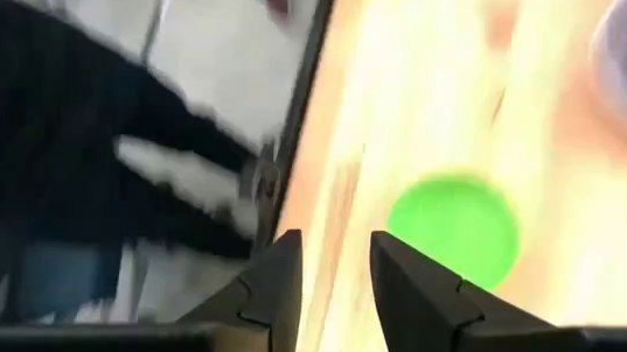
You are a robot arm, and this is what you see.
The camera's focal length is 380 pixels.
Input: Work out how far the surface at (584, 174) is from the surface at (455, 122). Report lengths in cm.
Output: 13.0 cm
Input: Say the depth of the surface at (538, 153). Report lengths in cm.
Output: 37.6 cm
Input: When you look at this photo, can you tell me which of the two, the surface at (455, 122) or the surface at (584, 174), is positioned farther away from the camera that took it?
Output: the surface at (455, 122)
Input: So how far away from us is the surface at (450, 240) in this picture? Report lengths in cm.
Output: 38.7 cm
